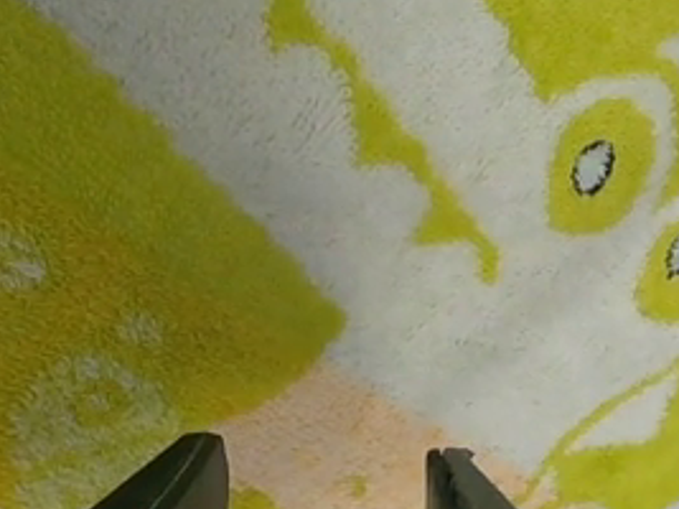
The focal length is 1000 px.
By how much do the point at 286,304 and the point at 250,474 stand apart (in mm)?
37

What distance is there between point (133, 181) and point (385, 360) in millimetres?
61

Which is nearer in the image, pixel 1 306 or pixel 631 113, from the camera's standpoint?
pixel 1 306

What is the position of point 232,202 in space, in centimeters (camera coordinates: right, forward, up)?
(-1.5, 14.7, 0.7)

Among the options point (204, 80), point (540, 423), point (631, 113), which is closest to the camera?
point (204, 80)

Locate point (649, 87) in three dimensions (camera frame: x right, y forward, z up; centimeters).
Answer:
(5.2, 16.9, 2.8)

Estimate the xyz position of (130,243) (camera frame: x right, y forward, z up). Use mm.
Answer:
(-29, 143, 1)

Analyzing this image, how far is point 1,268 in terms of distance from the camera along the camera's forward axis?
0.447ft

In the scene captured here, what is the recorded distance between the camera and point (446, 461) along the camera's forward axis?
0.132 m

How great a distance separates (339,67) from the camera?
0.143 meters

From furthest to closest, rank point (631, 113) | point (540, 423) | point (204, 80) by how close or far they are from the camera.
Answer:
point (540, 423), point (631, 113), point (204, 80)

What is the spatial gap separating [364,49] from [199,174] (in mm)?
29

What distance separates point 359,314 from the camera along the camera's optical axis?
6.65 inches

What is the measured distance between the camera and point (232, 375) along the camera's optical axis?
0.536 ft

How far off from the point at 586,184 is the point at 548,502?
3.08 inches

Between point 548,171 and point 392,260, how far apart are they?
3.0 centimetres

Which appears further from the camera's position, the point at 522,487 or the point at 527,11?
the point at 522,487

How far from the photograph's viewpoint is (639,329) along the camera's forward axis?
0.666 ft

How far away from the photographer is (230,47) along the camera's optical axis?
135 mm

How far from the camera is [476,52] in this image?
0.495 feet

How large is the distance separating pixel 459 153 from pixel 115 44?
5.7cm

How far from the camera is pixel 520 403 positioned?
200mm
